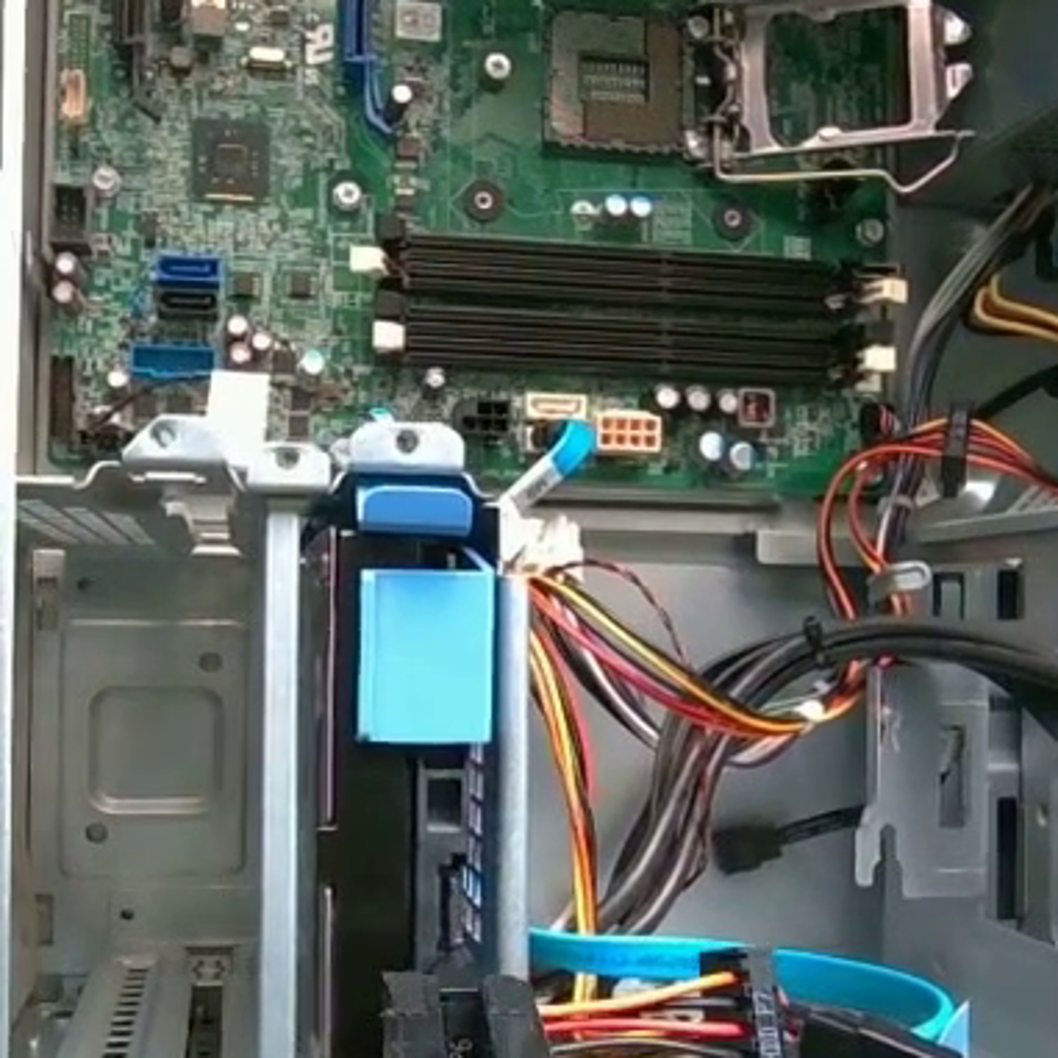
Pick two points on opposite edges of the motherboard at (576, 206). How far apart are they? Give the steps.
True size ≈ 24.4 cm
Opposite edges: (51, 206), (887, 206)
Apparent size = 887 - 51 = 836 px
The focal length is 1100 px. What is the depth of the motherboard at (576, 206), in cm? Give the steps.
Distance from the camera = focal length · true size / apparent size = 1100 · 24.4 / 836 = 32.1 cm
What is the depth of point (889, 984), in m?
0.174
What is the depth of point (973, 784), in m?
0.287
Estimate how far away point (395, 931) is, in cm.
16.9
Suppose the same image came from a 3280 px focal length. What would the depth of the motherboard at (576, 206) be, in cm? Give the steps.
Distance from the camera = focal length · true size / apparent size = 3280 · 24.4 / 836 = 95.7 cm
